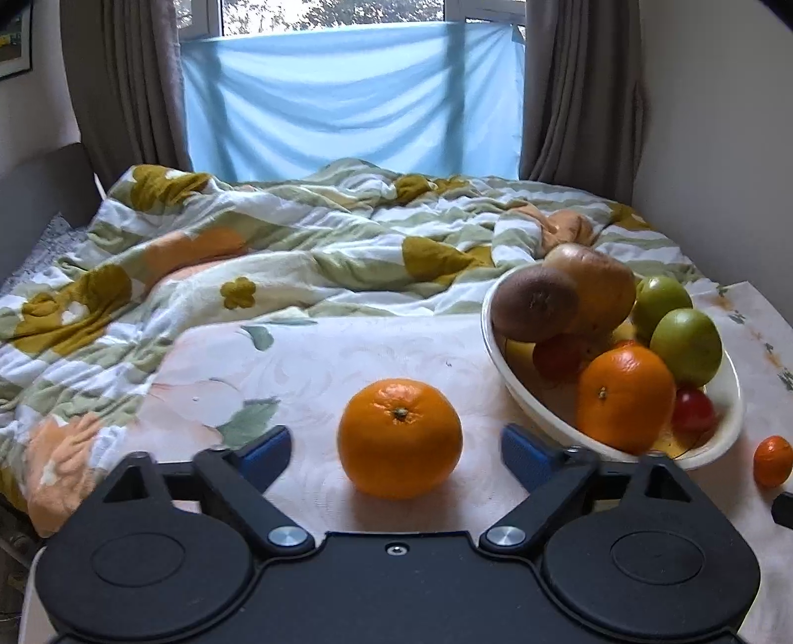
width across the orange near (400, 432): 2.2 inches.
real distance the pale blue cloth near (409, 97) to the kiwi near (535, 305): 52.0 inches.
